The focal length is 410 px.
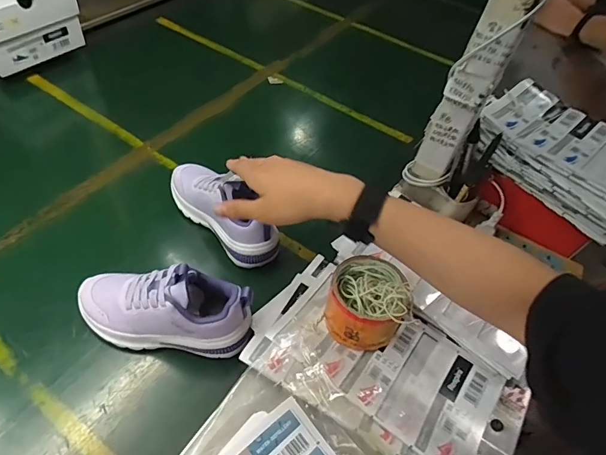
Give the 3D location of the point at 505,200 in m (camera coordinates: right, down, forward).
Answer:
(0.277, -0.036, 0.590)

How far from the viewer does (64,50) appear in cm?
79.2

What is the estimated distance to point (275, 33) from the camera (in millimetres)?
1883

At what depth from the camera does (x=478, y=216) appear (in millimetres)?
601

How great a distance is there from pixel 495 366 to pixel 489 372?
1.0 centimetres

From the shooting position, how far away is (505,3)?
0.42 m

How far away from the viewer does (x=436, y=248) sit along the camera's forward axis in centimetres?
35.0

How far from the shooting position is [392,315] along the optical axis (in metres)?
0.42

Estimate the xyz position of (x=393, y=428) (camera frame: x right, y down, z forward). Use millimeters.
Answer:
(89, 200, 408)

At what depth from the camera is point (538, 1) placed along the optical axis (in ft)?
1.32

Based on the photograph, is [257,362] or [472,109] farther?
[472,109]

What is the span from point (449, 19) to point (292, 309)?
1133 mm

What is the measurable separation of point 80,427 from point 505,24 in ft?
1.95

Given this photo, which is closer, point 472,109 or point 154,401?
point 154,401

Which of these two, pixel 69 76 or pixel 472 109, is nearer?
pixel 472 109

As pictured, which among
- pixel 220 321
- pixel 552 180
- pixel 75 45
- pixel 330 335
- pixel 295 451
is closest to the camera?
pixel 295 451

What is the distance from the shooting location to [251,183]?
436 mm

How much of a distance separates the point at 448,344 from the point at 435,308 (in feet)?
0.14

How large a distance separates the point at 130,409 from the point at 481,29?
21.42 inches

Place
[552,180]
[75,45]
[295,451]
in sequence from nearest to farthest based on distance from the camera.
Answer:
[295,451] → [552,180] → [75,45]

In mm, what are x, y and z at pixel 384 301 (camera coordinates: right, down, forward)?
(85, 79, 440)

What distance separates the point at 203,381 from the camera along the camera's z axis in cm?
44.9

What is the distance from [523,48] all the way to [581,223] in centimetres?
81.5
